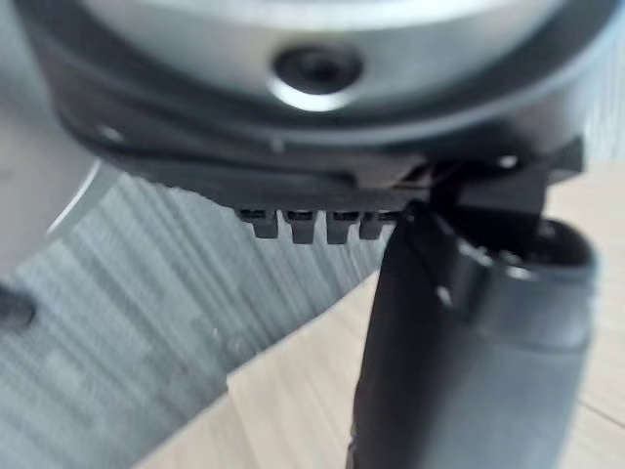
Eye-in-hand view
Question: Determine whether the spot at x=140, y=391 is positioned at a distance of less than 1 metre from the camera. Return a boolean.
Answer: true

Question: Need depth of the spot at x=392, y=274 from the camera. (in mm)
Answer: Approximately 60 millimetres.

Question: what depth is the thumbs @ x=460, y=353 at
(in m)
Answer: Maybe 0.048 metres.

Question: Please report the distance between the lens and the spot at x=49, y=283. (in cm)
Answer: Its depth is about 53.4 centimetres.

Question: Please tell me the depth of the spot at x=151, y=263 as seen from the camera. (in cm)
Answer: Its depth is about 61.6 centimetres.

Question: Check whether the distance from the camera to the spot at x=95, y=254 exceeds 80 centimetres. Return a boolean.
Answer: false

